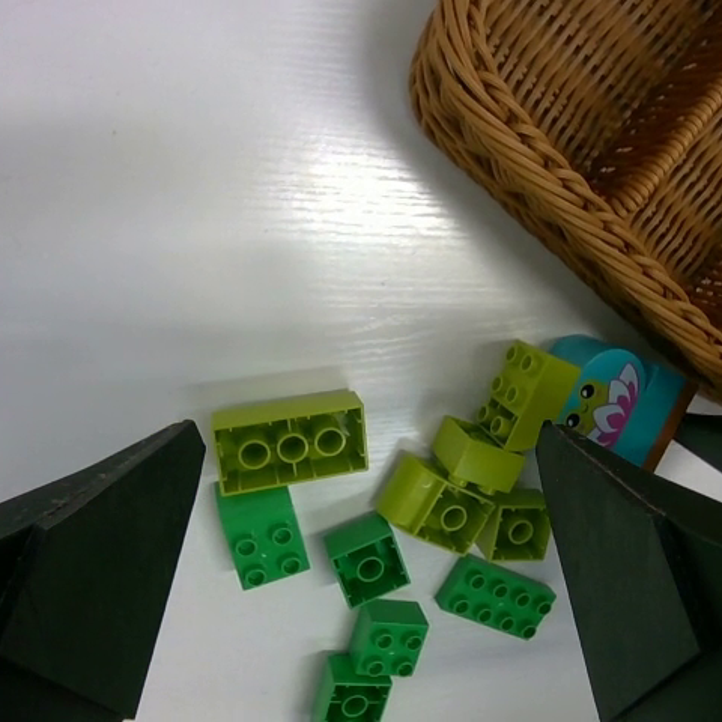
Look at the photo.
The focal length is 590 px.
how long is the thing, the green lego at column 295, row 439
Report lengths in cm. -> 6.3 cm
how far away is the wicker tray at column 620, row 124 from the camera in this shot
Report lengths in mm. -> 267 mm
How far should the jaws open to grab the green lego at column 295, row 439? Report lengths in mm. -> 36 mm
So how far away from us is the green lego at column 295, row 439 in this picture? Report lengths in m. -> 0.259 m
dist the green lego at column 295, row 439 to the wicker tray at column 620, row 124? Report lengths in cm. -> 20.4 cm
